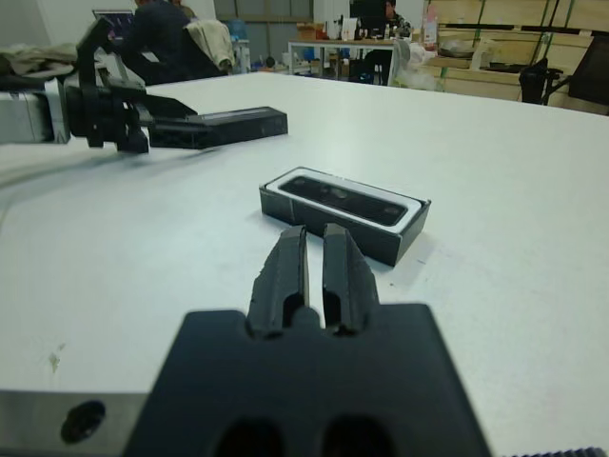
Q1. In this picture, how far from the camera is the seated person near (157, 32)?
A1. Around 168.9 cm.

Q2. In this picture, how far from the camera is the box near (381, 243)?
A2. Around 16.0 cm.

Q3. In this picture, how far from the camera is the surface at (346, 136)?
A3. Around 36.5 cm.

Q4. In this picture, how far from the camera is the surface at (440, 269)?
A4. Around 16.2 cm.

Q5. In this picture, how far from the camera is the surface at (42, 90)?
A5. Around 24.4 cm.

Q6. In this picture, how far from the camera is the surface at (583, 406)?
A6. Around 10.2 cm.

